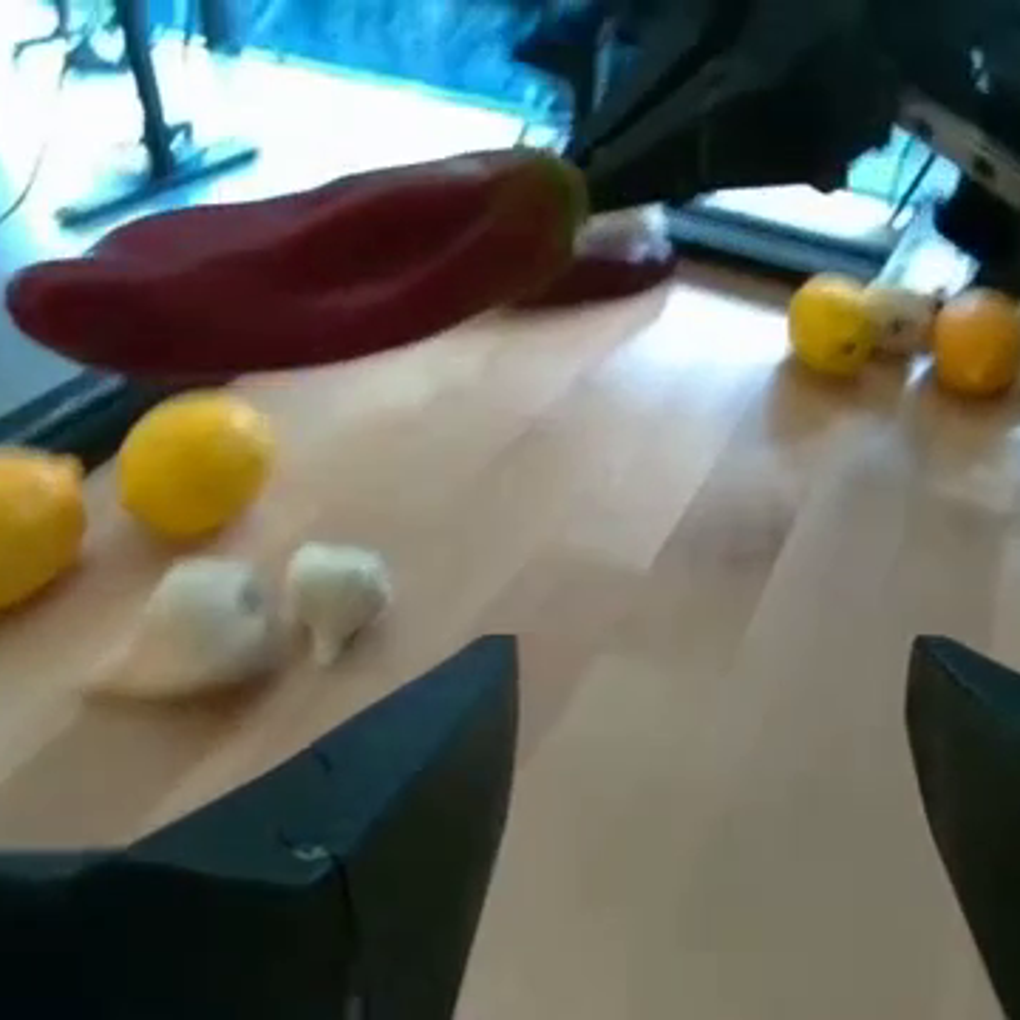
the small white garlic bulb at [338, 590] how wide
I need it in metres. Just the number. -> 0.034
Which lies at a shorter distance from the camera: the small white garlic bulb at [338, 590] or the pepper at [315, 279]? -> pepper
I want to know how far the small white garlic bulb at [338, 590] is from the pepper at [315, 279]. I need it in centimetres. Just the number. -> 16.1
